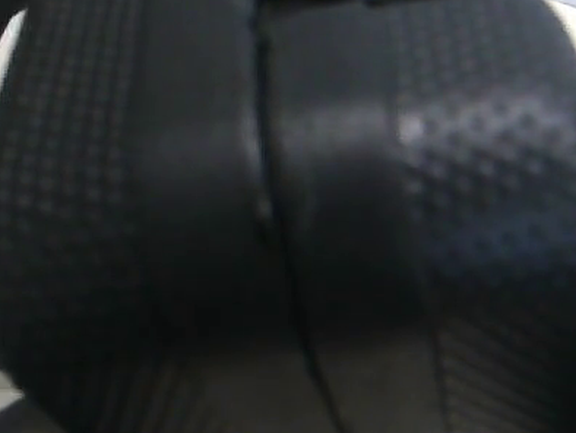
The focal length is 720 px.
So how far away from us is the case located at 304,151 in this picture?
As far as I can tell, the case located at 304,151 is 5.4 cm from the camera.
Could you estimate how far the surface at 189,151 is from the camera?
The z-distance from the camera to the surface at 189,151 is 5.4 cm.
Distance of the surface at 383,202 relative to the case located at 304,151?
Going straight from the case located at 304,151 to the surface at 383,202 covers 0.7 cm.
In the actual world, the surface at 104,309 is how far from the surface at 291,94?
The distance from the surface at 104,309 to the surface at 291,94 is 2.2 cm.
What is the true 3D distance from the surface at 445,31 to the surface at 370,111?
As the crow flies, the surface at 445,31 to the surface at 370,111 is 1.0 cm.
Work out how far the surface at 225,414 is from the surface at 189,151.
distance from the surface at 225,414 to the surface at 189,151 is roughly 2.5 cm
Depth estimate for the surface at 225,414, please.
The surface at 225,414 is at a depth of 6.5 cm.
